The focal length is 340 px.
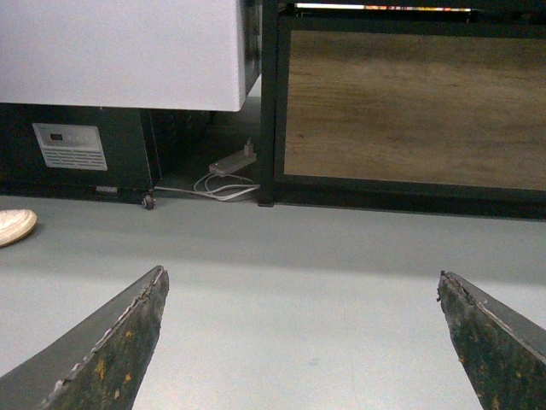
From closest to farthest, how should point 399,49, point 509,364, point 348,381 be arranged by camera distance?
point 509,364
point 348,381
point 399,49

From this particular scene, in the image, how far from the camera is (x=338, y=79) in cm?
88.8

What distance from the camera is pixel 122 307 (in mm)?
78

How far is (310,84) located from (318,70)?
4.1 cm

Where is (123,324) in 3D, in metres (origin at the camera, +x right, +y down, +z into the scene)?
(-0.033, 0.026, 0.075)

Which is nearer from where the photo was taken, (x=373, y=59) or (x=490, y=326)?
(x=490, y=326)

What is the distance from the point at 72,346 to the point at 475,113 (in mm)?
1078

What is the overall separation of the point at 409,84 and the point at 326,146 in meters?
0.267

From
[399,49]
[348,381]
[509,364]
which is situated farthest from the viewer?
[399,49]

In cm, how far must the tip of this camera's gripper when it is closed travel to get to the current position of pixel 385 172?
98.2

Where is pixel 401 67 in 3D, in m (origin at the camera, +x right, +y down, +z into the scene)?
(0.332, -0.361, 0.870)

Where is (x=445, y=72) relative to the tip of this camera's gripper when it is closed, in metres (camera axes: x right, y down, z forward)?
(0.440, -0.374, 0.772)

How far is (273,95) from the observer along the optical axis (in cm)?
93.5

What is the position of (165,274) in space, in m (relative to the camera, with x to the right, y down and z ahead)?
(-0.031, 0.019, 0.099)

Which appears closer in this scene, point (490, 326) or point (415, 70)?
point (490, 326)

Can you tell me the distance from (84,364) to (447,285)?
0.298 ft

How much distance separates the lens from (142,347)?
0.085m

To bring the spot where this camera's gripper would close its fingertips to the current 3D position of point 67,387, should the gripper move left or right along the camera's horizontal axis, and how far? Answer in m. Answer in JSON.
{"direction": "left", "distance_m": 0.045}

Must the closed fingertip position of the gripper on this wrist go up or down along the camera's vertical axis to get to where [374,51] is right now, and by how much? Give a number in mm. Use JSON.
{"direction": "up", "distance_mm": 417}

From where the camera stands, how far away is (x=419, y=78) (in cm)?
88.2

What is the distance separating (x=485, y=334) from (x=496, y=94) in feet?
3.380

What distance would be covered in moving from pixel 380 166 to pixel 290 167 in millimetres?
267

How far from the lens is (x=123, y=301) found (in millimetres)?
80

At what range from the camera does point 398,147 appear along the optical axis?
3.229ft

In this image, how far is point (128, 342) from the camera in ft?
0.255

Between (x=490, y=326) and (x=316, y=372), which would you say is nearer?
(x=490, y=326)

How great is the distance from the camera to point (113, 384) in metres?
0.073
